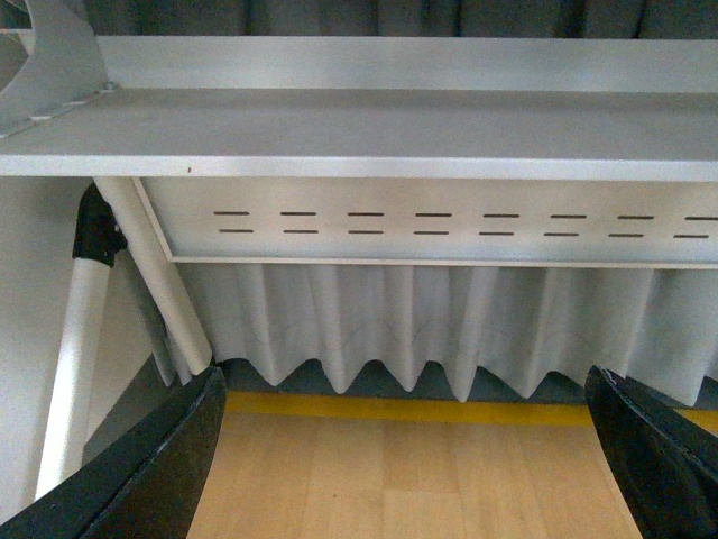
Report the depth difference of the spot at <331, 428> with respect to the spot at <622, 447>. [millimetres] 694 mm
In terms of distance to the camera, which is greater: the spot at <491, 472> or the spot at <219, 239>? The spot at <491, 472>
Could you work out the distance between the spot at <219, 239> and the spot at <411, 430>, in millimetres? 455 mm
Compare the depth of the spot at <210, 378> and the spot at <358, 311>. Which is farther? The spot at <358, 311>
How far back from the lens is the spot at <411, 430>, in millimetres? 776 mm
